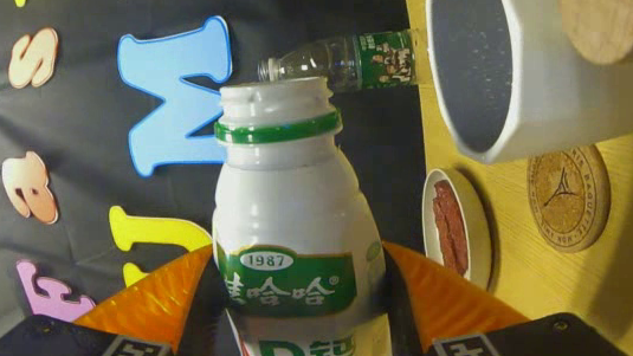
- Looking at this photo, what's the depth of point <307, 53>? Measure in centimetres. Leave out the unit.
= 36.2
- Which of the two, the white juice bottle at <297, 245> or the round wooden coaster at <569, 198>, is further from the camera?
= round wooden coaster
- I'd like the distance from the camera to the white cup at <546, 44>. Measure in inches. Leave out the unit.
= 2.7
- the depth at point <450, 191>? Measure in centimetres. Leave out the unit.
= 38.2
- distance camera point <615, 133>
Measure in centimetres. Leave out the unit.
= 9.5
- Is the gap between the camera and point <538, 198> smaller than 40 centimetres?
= yes
